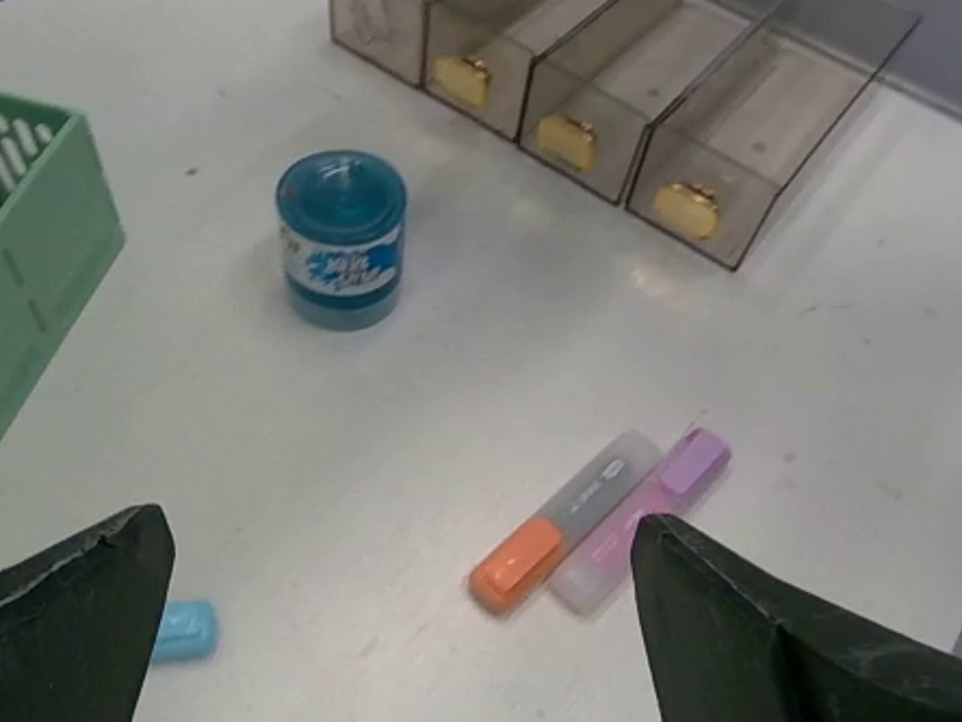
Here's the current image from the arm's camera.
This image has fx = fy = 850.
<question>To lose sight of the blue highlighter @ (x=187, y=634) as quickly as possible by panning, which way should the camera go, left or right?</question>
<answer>right</answer>
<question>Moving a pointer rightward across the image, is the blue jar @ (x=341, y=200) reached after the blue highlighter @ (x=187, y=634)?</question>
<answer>yes</answer>
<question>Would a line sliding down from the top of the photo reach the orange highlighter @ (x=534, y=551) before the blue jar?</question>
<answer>no</answer>
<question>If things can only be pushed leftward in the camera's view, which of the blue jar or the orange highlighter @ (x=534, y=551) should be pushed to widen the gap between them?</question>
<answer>the blue jar</answer>
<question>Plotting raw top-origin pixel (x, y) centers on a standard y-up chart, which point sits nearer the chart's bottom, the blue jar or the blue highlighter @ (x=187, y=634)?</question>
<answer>the blue jar</answer>
